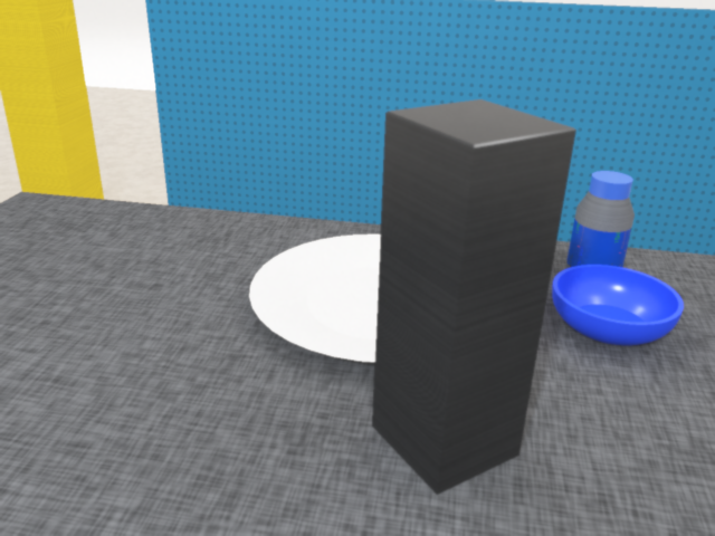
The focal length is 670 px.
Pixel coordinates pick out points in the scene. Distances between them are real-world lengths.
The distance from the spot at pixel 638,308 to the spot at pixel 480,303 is 259 mm.
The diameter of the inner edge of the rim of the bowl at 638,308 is 82 mm.
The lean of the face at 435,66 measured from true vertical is 0°.
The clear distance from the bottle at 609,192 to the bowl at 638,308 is 7 mm.
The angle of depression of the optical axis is 27°.
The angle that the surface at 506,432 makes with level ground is 90°.
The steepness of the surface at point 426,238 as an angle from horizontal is 90°.
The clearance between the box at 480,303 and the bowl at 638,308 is 111 mm.
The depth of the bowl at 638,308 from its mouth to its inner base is 26 mm.
